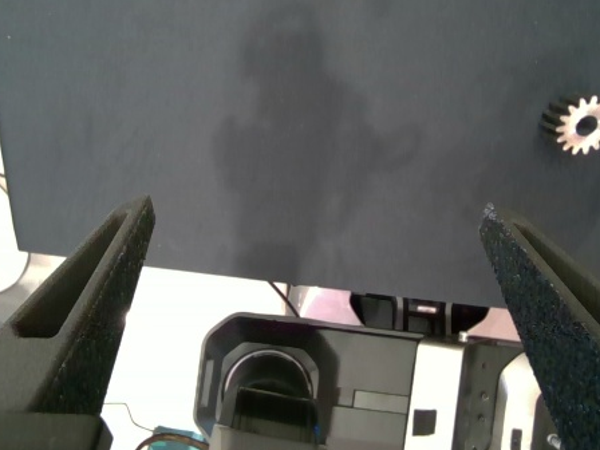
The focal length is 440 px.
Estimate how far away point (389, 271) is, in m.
0.394
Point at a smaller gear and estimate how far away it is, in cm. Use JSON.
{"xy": [580, 118], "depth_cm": 31.0}
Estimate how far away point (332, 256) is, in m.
0.390
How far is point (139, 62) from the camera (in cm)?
32.6
